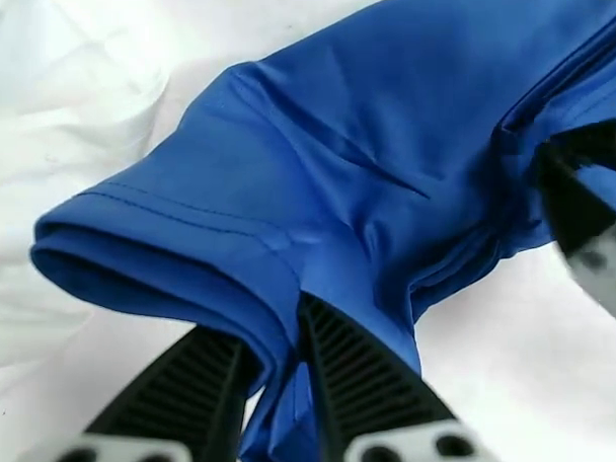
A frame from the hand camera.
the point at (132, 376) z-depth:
10.4 inches
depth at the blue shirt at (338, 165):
8.3 inches
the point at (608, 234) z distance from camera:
5.9 inches
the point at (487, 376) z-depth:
10.2 inches
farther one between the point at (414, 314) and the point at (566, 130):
the point at (414, 314)
